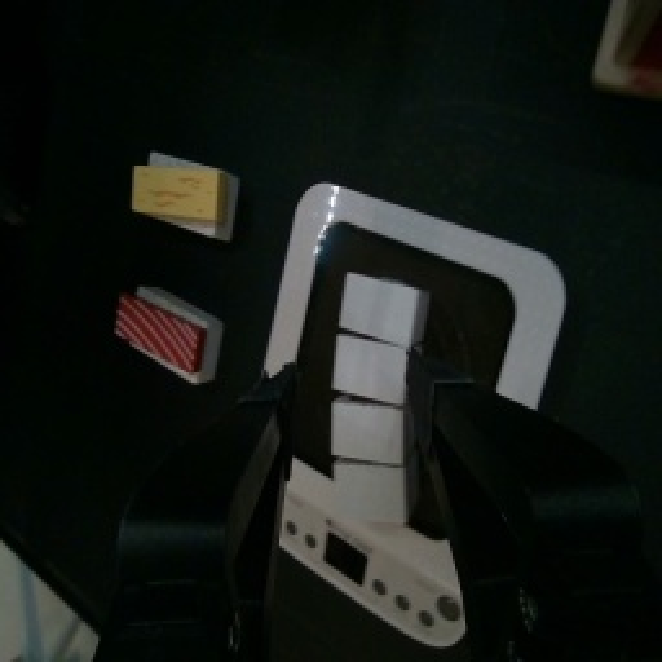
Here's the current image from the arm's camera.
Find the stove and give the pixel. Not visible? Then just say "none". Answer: 505,298
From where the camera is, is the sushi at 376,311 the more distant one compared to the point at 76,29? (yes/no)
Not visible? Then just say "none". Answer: no
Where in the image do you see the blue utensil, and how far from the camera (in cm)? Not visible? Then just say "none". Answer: none
